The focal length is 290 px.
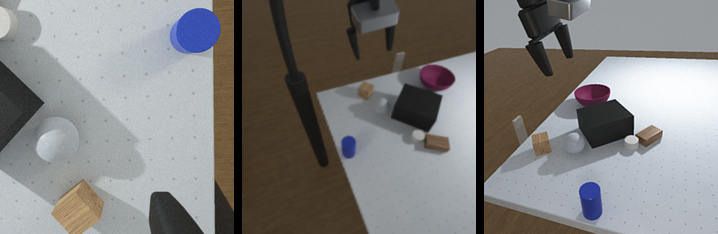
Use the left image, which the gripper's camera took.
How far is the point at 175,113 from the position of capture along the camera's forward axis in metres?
0.40

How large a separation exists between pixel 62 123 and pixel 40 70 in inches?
3.46

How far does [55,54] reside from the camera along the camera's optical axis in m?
0.40

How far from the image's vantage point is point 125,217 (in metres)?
0.44

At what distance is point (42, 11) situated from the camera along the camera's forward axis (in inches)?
15.15

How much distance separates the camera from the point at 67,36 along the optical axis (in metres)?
0.39

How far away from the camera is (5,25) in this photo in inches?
14.55

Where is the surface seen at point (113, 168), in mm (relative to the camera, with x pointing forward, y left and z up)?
(422, 5, -75)

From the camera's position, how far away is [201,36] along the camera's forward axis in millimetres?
308

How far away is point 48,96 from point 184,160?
21.1 centimetres

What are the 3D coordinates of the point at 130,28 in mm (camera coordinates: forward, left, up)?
(380, -17, 115)

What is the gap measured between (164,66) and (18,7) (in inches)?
8.33

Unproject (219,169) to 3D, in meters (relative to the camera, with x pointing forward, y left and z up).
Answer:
(1.387, -0.482, -0.246)

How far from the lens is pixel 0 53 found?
401 millimetres

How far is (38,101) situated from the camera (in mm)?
397
